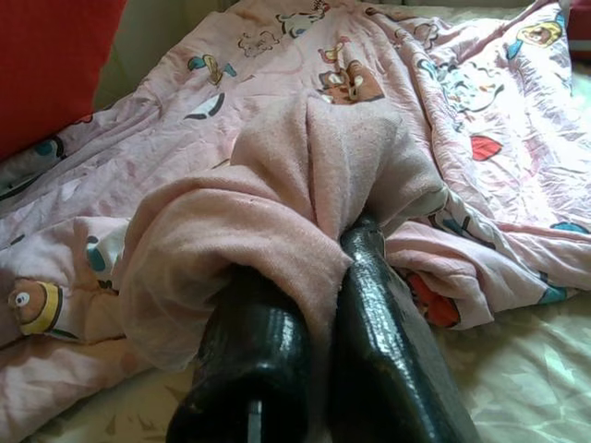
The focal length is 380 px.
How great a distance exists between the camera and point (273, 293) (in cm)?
5.6

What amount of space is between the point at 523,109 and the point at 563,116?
0.204 ft

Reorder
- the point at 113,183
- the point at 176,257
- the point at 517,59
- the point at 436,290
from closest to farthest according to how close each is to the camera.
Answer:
the point at 176,257 → the point at 436,290 → the point at 113,183 → the point at 517,59

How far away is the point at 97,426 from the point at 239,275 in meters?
0.34

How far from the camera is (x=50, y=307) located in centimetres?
32.9

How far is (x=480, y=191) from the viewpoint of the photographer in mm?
448

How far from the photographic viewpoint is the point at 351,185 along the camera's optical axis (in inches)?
3.15

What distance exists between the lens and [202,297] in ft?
0.23

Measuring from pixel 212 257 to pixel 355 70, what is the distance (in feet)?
2.41

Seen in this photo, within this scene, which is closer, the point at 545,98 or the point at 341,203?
the point at 341,203

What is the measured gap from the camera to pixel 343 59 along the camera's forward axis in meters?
0.78

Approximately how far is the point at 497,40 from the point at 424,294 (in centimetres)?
70.5

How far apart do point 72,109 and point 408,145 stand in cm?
63.2

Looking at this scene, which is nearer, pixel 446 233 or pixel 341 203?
pixel 341 203

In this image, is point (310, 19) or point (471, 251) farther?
point (310, 19)

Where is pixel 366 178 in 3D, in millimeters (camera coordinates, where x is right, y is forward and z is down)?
(17, 86, -9)

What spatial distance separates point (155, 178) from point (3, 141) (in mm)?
220

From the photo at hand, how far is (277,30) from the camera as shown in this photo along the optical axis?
917 mm

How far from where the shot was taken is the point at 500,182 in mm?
486

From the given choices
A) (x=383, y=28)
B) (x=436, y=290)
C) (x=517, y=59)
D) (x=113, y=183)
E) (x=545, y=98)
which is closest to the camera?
(x=436, y=290)

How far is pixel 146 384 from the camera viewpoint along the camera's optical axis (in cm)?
33.2

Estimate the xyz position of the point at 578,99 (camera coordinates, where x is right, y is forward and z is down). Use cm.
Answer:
(51.2, 65.1, -21.2)

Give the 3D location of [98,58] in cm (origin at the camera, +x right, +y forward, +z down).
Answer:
(-29.2, 54.7, -23.8)
